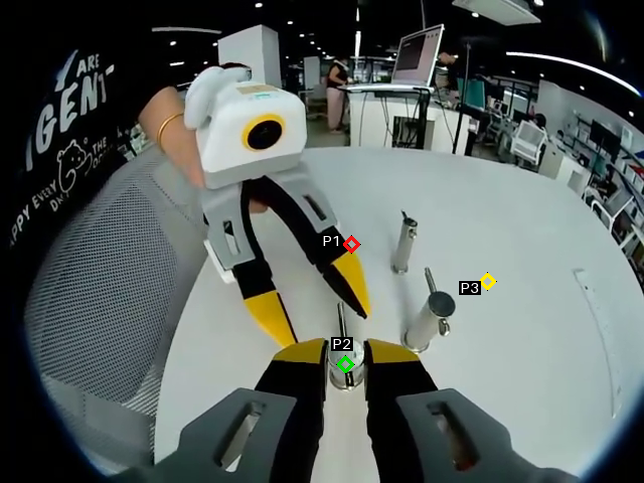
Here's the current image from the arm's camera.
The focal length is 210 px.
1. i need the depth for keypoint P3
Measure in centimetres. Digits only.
19.8
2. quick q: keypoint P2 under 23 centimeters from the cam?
Yep
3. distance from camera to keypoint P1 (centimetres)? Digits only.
25.0
